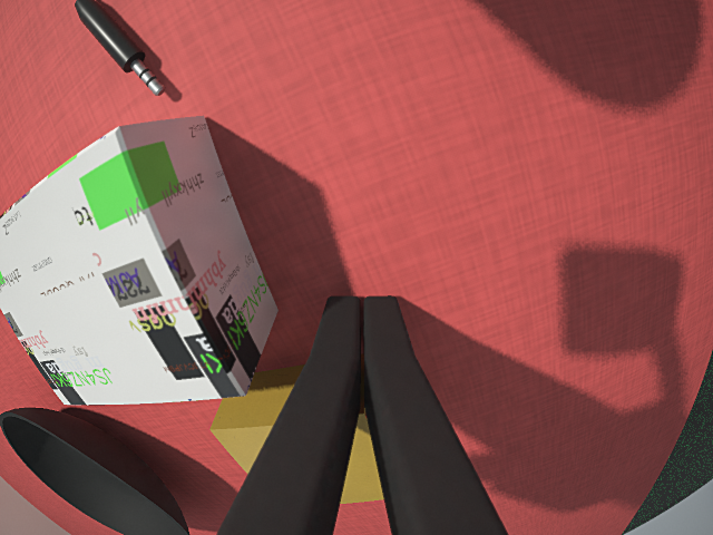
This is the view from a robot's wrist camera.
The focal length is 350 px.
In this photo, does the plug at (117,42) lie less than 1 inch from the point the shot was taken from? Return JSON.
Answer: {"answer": false}
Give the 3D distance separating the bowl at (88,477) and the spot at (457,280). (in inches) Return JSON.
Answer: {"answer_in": 11.0}
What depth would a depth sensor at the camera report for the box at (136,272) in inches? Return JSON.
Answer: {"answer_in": 2.3}
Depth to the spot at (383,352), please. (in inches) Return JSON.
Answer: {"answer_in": 3.1}
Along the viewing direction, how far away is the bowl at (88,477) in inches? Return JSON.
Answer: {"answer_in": 6.6}
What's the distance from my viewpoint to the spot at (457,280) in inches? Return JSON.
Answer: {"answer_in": 4.0}
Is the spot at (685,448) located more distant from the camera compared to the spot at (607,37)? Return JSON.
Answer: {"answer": true}
